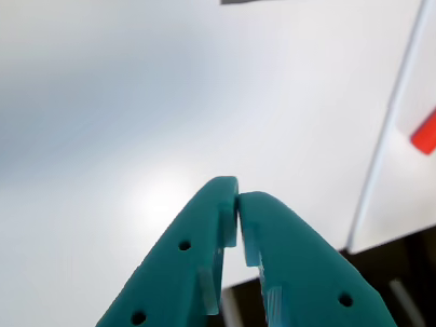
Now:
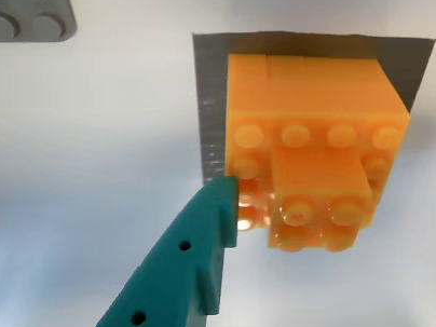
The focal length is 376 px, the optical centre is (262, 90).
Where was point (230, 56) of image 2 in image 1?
out of view
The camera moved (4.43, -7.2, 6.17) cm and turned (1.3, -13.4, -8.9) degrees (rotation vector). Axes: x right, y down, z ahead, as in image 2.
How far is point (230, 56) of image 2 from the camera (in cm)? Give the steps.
Match in image 1: out of view, so can't triangulate
Depth ≈ 8.2 cm
